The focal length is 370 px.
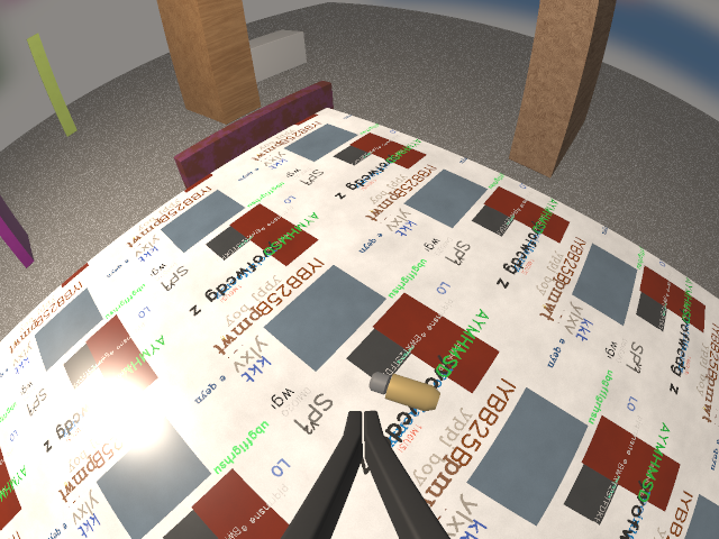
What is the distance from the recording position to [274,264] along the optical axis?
0.345m

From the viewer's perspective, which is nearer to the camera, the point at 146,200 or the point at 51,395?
the point at 51,395

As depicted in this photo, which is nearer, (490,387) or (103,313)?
(490,387)

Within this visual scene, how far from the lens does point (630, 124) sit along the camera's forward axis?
1952 millimetres

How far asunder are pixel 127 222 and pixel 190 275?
1377 millimetres

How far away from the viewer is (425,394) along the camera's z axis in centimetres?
23.8

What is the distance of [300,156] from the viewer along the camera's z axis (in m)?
0.466

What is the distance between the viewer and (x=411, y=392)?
24.0 centimetres

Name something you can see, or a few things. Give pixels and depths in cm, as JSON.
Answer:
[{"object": "plug", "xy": [406, 391], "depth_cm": 24.1}]

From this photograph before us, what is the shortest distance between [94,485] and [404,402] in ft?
0.851

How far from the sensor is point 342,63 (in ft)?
8.206

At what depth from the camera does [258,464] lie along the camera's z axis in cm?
22.5

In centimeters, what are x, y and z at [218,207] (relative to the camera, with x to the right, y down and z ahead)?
(-16.7, -7.4, 40.6)

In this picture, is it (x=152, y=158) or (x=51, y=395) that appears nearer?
(x=51, y=395)

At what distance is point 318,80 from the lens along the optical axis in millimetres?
2271

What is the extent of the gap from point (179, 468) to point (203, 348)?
0.104 metres

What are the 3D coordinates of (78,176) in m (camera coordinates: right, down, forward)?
(-1.720, -0.566, 1.721)

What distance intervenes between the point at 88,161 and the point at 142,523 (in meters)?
2.455
